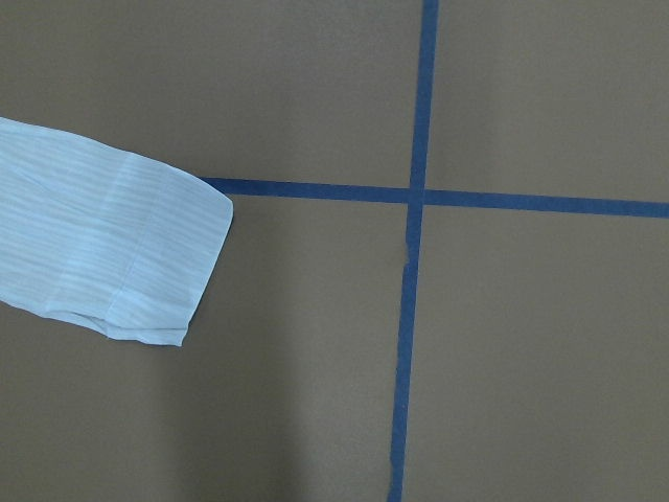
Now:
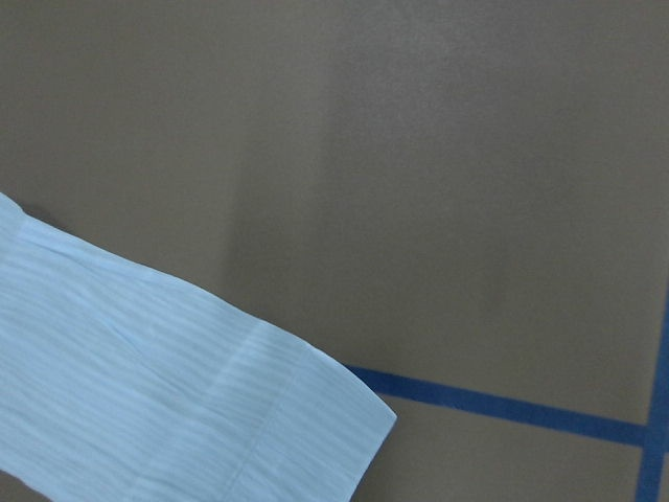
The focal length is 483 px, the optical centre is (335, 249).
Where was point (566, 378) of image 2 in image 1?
[351, 163]
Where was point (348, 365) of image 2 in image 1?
[199, 177]
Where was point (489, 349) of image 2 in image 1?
[296, 151]
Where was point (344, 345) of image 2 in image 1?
[194, 163]
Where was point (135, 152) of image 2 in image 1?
[15, 40]
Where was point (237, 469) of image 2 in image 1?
[132, 259]
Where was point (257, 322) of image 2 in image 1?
[128, 154]
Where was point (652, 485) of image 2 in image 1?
[416, 228]
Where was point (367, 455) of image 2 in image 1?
[221, 236]
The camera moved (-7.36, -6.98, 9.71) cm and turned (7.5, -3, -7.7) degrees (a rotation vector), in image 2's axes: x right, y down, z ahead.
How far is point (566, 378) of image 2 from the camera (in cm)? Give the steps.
Match in image 1: (351, 163)
Lens distortion: small
Corrected for the turn = (351, 163) rotated by (-7.5, 3, 7.7) degrees = (383, 231)
Disparity in x = 383 - 566 = -183 px
Pixels from centre = 383 - 335 = 48 px
Depth = (focal length × move right - pixels from centre × move ahead) / disparity = (483 × (-7.36) - 48 × 9.71) / (-183) = (-3554.88 - 466.08) / (-183) = -4020.96 / (-183) = 22.0 cm
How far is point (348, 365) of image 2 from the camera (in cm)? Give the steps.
Match in image 1: (199, 177)
Lens distortion: small
Corrected for the turn = (199, 177) rotated by (-7.5, 3, 7.7) degrees = (234, 226)
Disparity in y = 226 - 365 = -139 px
Pixels from centre = 226 - 249 = -23 px
Depth = (focal length × move down - pixels from centre × move ahead) / disparity = (483 × (-6.98) - (-23) × 9.71) / (-139) = (-3371.34 - (-223.33)) / (-139) = -3148.01 / (-139) = 22.6 cm
